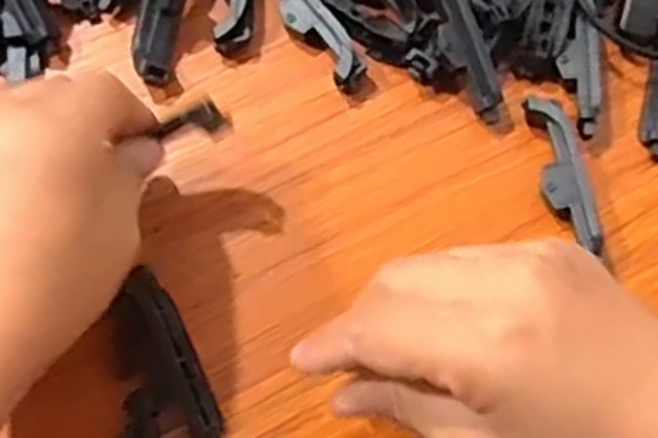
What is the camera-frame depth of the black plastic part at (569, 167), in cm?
34.6
